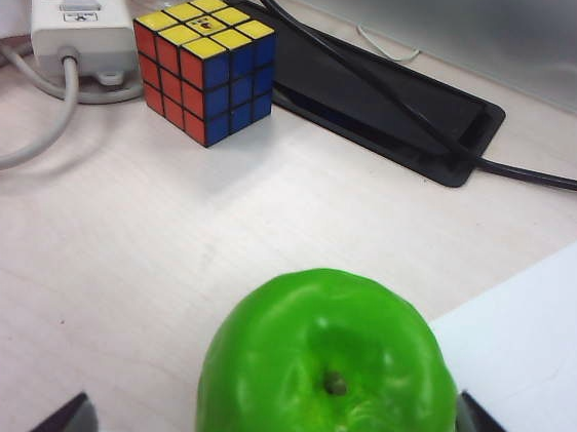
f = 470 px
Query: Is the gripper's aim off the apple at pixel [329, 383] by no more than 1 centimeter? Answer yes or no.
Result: No
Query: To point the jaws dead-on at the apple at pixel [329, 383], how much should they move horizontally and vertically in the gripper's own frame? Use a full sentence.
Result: The sideways and vertical offset from the gripper's axis to the apple at pixel [329, 383] is 1.1 centimeters to the right and 2.1 centimeters down.
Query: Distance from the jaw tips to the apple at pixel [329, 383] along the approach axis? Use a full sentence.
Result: To be level with the apple at pixel [329, 383], the gripper must still advance 2.1 centimeters.
